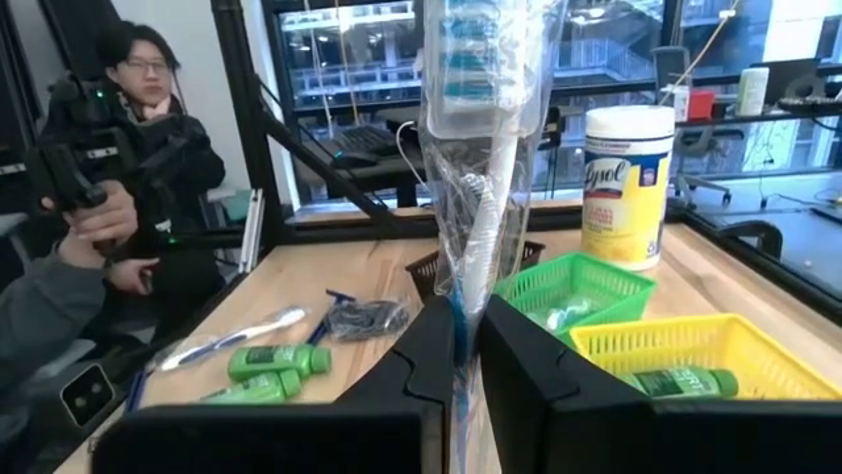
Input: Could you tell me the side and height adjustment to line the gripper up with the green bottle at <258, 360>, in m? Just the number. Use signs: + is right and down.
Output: [-0.184, 0.211]
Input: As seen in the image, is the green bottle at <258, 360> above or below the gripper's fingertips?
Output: below
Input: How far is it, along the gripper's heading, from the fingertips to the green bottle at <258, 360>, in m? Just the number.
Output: 0.262
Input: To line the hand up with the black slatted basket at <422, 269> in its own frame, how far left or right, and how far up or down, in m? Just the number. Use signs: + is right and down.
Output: [-0.020, 0.177]
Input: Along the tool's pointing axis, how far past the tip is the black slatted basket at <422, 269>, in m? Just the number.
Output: 0.409
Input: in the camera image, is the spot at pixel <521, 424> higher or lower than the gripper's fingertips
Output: lower
